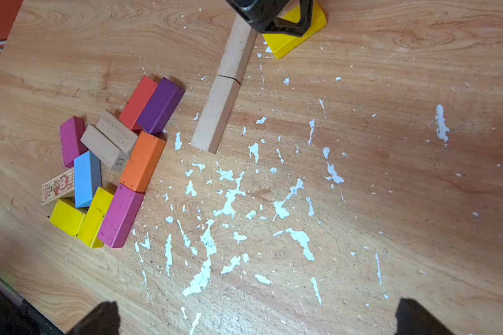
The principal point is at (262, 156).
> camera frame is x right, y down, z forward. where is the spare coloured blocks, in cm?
-12.9, 1.3, 32.8
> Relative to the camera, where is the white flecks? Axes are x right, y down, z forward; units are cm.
-2.9, 4.9, 28.9
